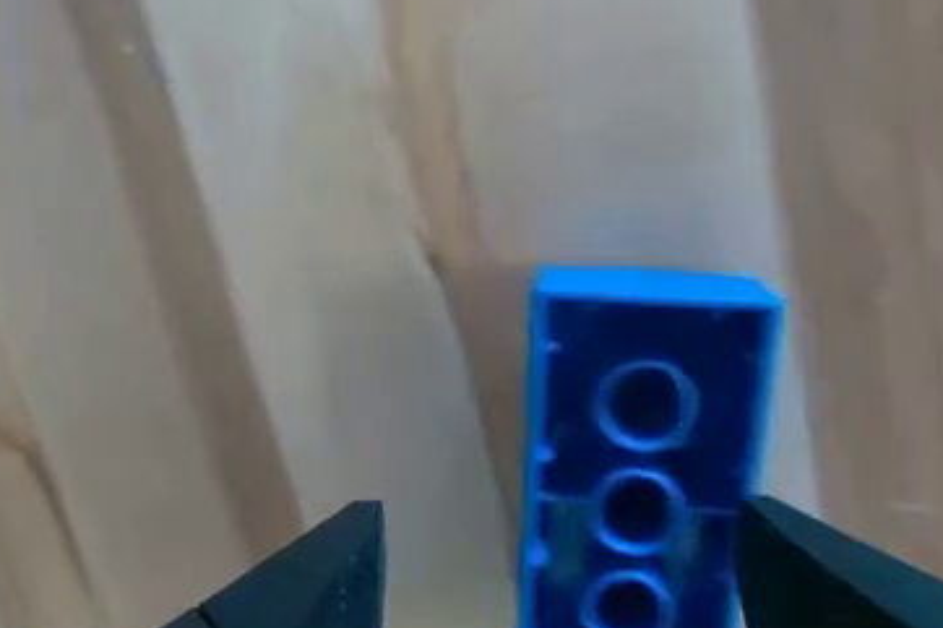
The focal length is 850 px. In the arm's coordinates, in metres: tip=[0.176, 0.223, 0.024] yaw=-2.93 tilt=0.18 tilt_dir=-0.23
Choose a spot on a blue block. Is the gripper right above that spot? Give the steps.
Blue block: pixel (644, 532)
Going straight down, the gripper lands at: (579, 490)
Error right in the picture ≈ 0.010 m
Error up in the picture ≈ -0.006 m
Picture right, in the arm's axes = (cos(yaw), sin(yaw)) = (cos(-2.93), sin(-2.93)) = (-0.978, -0.210)
Picture up, in the arm's axes = (-sin(yaw), cos(yaw)) = (0.210, -0.978)
Move = error right · picture right + error up · picture up = 0.010 · (-0.978, -0.210) + (-0.006) · (0.210, -0.978) = (-0.011, 0.004) m
New position = tip + move = (0.176, 0.223) + (-0.011, 0.004) = (0.165, 0.227) m
Length of the move = √((-0.011)² + 0.004²) = 0.012 m
Lined up (within 0.02 m)? 0.012 < 0.02, so yes
